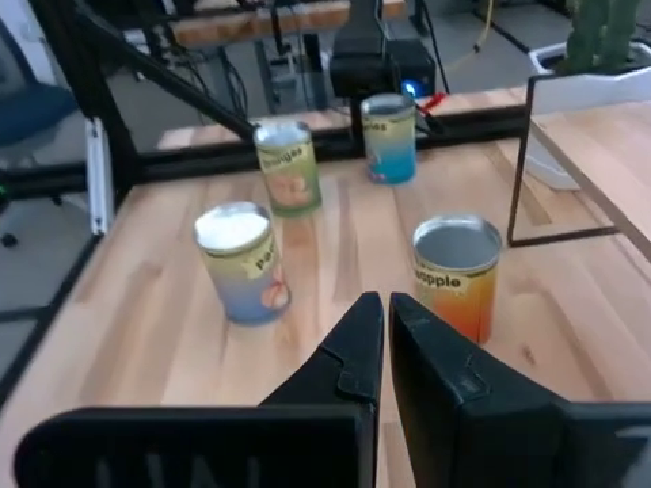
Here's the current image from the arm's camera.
Check if the surface at [469, 172] is closer to camera than the pineapple can @ [459, 277]. -> nope
Okay, how far behind the surface at [205, 241] does the surface at [509, 56] sit? -> 276 centimeters
Which is closer to the camera if you compare the surface at [212, 113] and the surface at [525, 229]? -> the surface at [525, 229]
Not the pixel distance, the real one: how far is the surface at [205, 241] from the pineapple can @ [459, 277]? -> 20 centimeters
